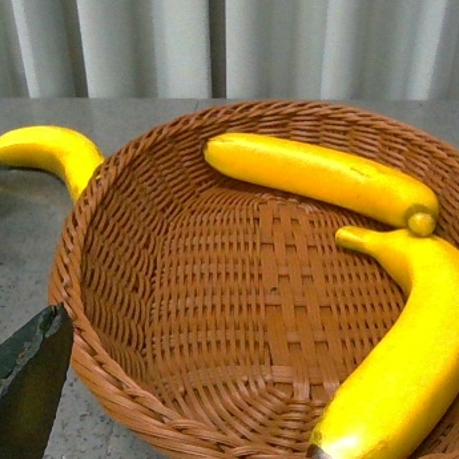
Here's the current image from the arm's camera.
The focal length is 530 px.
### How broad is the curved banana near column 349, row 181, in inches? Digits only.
1.5

